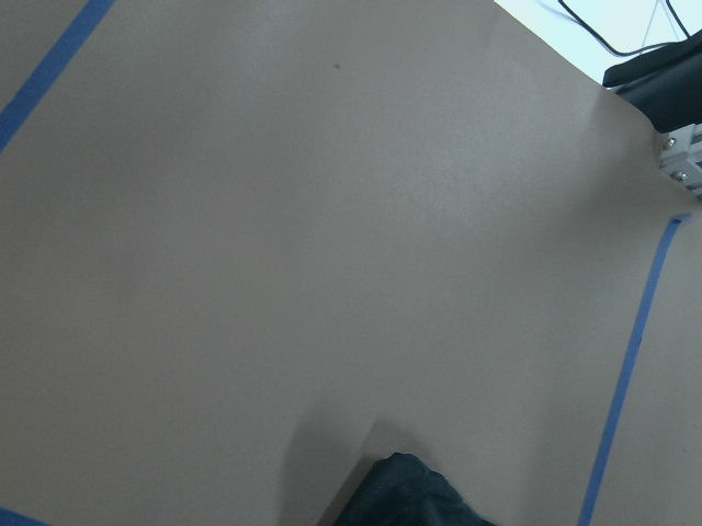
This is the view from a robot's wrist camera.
What's the z-distance of pixel (568, 175) from the camera? Round it. -> 14 inches
Work out how far pixel (127, 502) is from the camera's viewpoint. Round it. -> 9 inches
Pixel (24, 119) — depth? Round it. -> 10 inches
Could you estimate how far pixel (180, 402) is from the camera? Round it. -> 10 inches
what is distance of pixel (40, 509) to the camera
Round it. -> 9 inches
Tell me the distance between the camera and pixel (626, 181). Round it. -> 15 inches
From where this photo was taken, how far away is pixel (158, 432)? Round it. -> 10 inches
